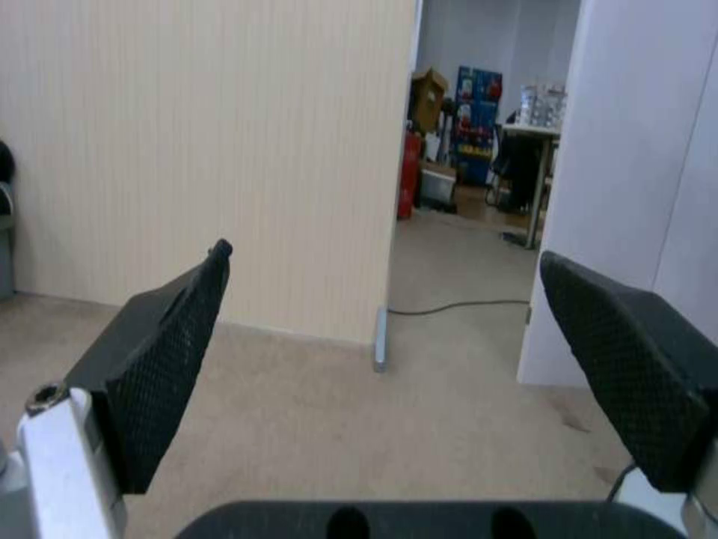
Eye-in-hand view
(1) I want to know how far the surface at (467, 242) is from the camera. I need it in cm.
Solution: About 273.0 centimetres.
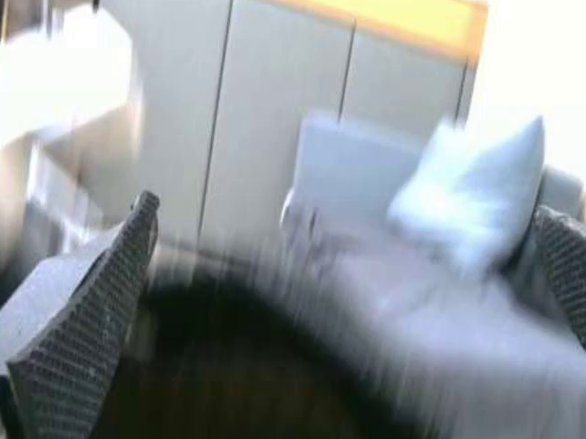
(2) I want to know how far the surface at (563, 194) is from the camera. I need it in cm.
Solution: About 117.5 centimetres.
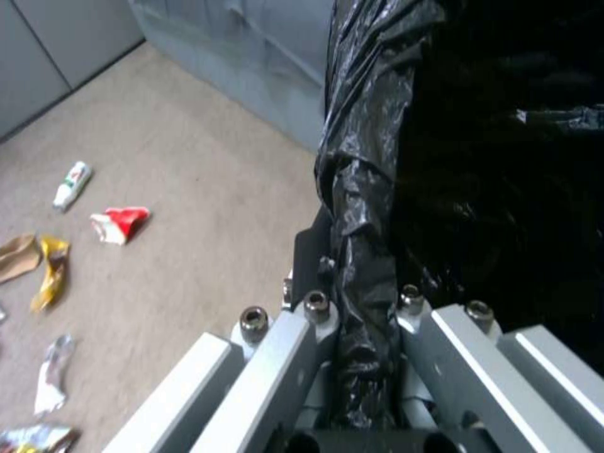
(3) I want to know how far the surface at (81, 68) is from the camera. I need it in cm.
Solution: About 139.5 centimetres.
